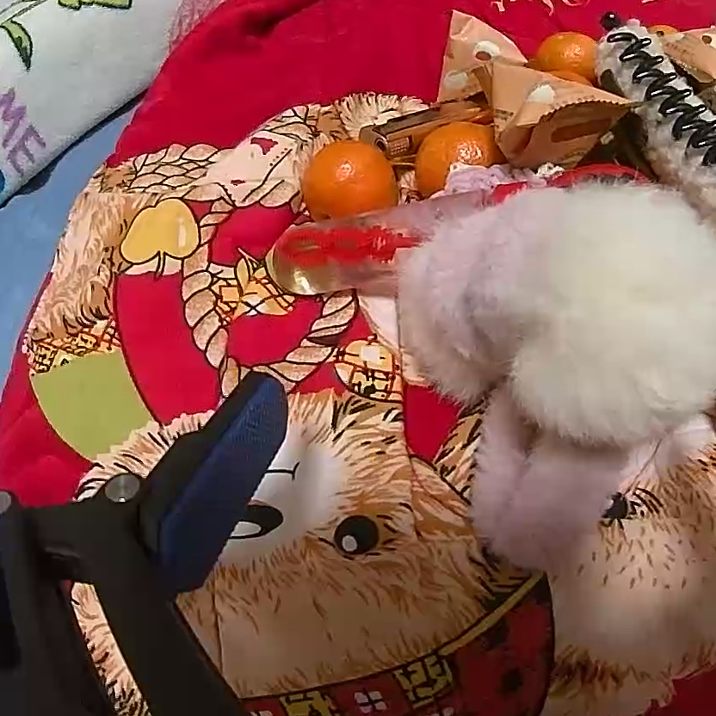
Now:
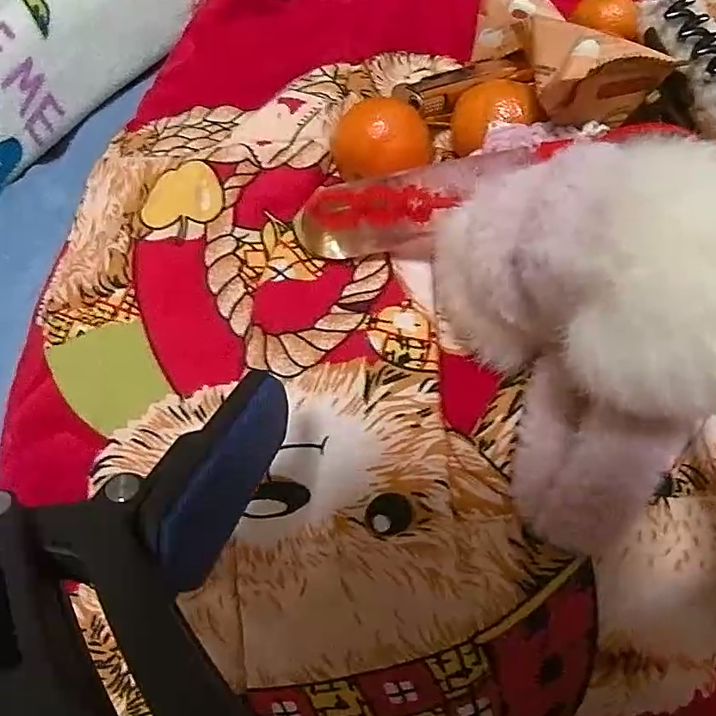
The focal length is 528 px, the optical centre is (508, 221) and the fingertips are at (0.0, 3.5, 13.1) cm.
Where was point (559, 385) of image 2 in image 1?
[512, 414]
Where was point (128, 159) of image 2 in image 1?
[108, 195]
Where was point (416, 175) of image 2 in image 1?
[381, 215]
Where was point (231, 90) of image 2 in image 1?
[206, 128]
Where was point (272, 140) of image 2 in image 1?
[245, 179]
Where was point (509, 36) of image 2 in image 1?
[472, 78]
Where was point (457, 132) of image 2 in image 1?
[421, 174]
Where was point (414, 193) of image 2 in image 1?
[378, 233]
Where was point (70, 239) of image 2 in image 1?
[53, 271]
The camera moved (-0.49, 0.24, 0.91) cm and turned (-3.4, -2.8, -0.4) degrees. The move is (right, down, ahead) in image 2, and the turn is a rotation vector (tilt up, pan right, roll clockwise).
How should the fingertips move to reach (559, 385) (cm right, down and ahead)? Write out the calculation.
Same point in image 1: (512, 414)
Lens distortion: too large to triangulate
Depth by eye ≈ 12.0 cm
Right of the camera ≈ 1.2 cm
Down from the camera ≈ 3.9 cm
Offset = (right, down, depth) − fingertips = (1.2, 3.9, 12.0) − (0.0, 3.5, 13.1) = (1.2, 0.4, -1.1) cm
Would closing now pinch that exact spot? yes
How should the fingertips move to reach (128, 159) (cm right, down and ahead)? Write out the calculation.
Same point in image 1: (108, 195)
Lens distortion: too large to triangulate
Depth by eye ≈ 17.1 cm
Right of the camera ≈ -15.3 cm
Down from the camera ≈ -2.5 cm
Offset = (right, down, depth) − fingertips = (-15.3, -2.5, 17.1) − (0.0, 3.5, 13.1) = (-15.3, -6.0, 4.0) cm
Would closing now pinch that exact spot? no
